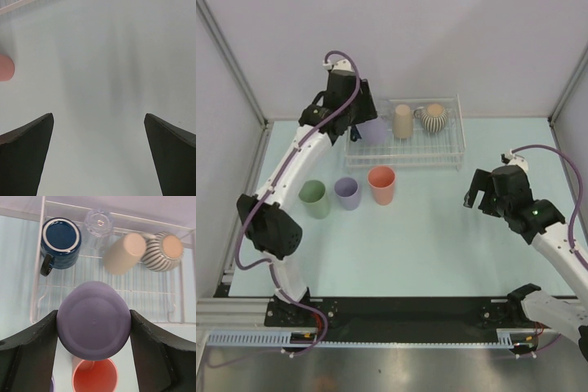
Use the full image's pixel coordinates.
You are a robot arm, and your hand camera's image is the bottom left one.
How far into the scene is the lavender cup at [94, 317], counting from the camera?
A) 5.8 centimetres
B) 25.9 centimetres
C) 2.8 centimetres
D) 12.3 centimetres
D)
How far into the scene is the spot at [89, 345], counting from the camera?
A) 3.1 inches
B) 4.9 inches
B)
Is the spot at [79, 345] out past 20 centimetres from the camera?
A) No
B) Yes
A)
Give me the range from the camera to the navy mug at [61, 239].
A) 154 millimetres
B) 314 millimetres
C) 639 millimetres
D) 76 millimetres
B)
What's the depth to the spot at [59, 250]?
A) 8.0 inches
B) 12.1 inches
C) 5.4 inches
B)
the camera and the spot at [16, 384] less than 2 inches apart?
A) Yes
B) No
B)
